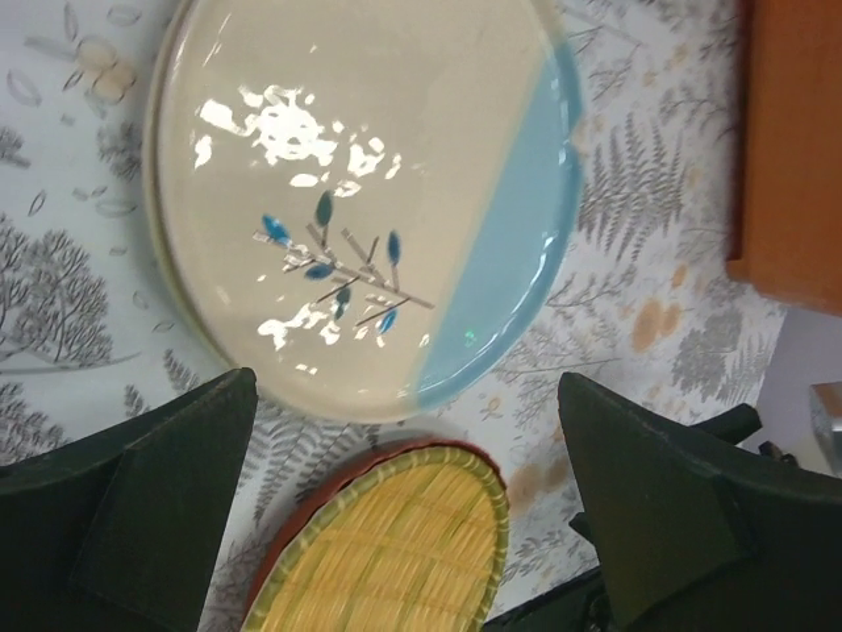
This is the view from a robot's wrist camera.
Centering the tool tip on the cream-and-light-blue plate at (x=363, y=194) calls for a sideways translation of 17 millimeters left.
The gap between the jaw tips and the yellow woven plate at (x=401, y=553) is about 173 millimeters.
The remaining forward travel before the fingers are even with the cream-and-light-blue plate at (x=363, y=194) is 85 millimeters.
